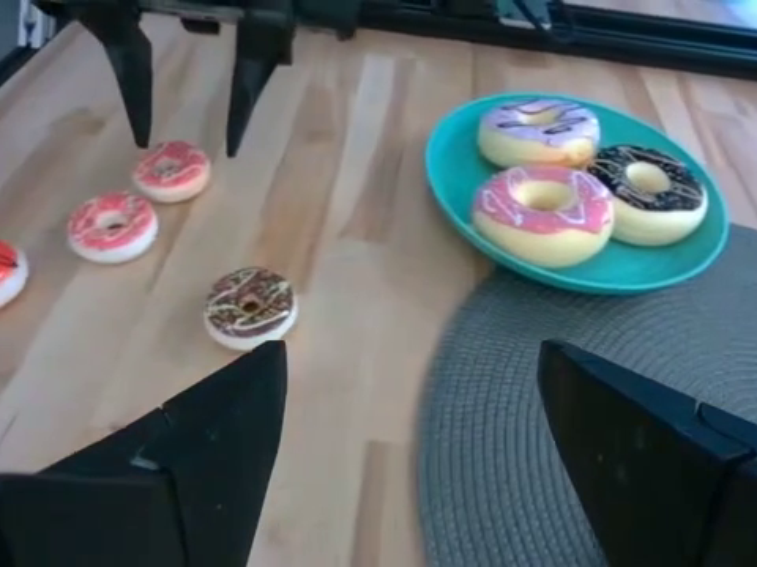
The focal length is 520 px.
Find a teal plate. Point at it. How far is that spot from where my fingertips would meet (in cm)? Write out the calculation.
Where the fingertips would meet: pixel (425, 367), depth ≈ 10.9 cm
Teal plate: pixel (625, 270), depth ≈ 32.1 cm
Forward = object depth − fingertip depth = 32.1 − 10.9 = 21.2 cm
Right of the fingertips ≈ 14.6 cm
Down from the fingertips ≈ -2.5 cm
Straight-line distance = √(forward² + right² + down²) = √(21.2² + 14.6² + (-2.5)²) = 25.9 cm
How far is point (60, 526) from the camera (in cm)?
4.0
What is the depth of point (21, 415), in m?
0.240
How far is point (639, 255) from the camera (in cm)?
32.9
